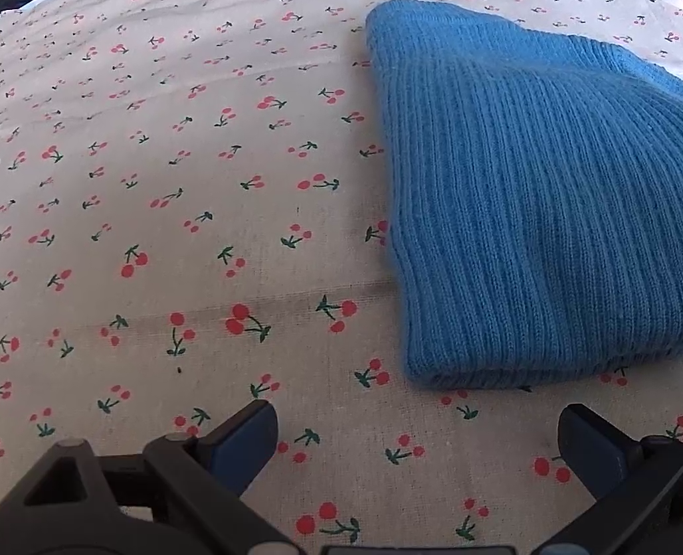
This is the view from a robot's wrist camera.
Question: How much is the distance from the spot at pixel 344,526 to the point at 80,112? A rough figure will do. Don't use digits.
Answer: thirteen inches

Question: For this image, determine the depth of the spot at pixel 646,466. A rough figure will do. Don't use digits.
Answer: three inches

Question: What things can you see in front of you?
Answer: I can see a blue ribbed knit item lying on a cherry-print fabric, with my gripper's fingers at the bottom.

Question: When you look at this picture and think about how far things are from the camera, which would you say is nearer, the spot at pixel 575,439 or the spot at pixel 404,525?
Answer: the spot at pixel 575,439

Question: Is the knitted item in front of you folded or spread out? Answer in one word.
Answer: Folded

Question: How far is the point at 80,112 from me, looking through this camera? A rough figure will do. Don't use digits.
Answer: thirteen inches

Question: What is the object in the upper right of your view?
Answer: A blue ribbed knit item

